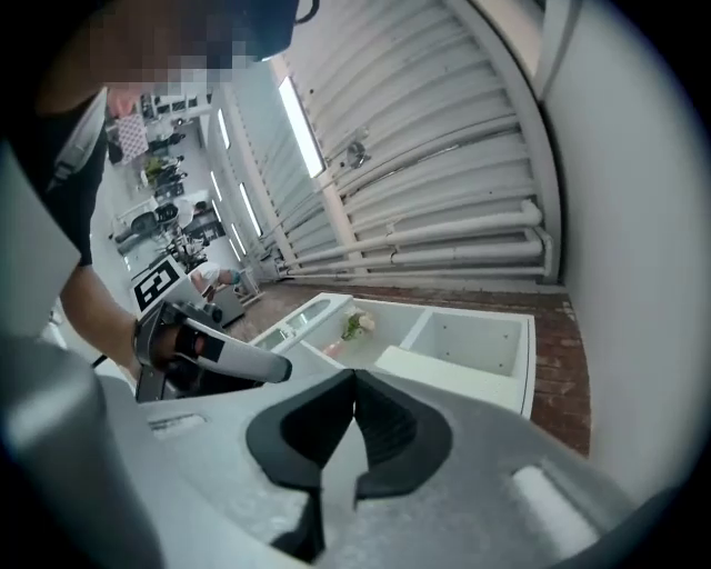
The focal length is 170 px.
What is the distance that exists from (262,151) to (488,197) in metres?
3.589

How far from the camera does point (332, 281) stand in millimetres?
2205

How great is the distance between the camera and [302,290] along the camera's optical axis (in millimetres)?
2448

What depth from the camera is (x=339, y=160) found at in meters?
1.564

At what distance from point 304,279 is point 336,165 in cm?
184.2

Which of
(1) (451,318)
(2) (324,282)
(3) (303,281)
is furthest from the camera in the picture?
(3) (303,281)

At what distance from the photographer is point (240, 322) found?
2151 millimetres

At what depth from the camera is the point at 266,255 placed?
12.495ft

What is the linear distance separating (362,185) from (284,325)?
1.531 m

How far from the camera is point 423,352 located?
19.05 inches

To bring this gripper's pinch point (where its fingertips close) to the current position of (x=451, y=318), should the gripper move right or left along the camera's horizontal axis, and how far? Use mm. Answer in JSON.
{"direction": "right", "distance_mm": 304}

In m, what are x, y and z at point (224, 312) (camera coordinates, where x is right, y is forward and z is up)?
(-2.006, 2.176, -0.428)

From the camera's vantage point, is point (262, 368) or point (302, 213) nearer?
point (262, 368)

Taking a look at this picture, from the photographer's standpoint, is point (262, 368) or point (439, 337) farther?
point (439, 337)

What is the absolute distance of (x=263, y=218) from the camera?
10.774 feet

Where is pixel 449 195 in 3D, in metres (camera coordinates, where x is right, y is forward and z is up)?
(0.715, 1.110, 0.692)

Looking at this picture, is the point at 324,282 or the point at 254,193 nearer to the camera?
the point at 324,282

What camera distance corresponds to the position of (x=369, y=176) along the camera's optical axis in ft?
4.834

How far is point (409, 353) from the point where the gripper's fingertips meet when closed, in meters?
0.243

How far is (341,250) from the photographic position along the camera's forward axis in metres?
1.686

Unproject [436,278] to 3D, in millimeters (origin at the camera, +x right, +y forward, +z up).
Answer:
(608, 1215, 49)

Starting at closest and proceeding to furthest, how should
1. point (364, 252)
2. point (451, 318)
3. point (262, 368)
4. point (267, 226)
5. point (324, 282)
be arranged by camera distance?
point (262, 368) → point (451, 318) → point (364, 252) → point (324, 282) → point (267, 226)

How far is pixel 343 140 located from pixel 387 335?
1824 mm

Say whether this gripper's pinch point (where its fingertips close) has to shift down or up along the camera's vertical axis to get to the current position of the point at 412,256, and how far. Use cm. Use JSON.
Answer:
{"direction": "up", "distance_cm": 26.0}

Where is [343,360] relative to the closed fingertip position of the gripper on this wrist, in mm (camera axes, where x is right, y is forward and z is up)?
(-46, 574, -270)

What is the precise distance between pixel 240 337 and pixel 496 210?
2729 millimetres

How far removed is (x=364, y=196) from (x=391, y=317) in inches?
56.53
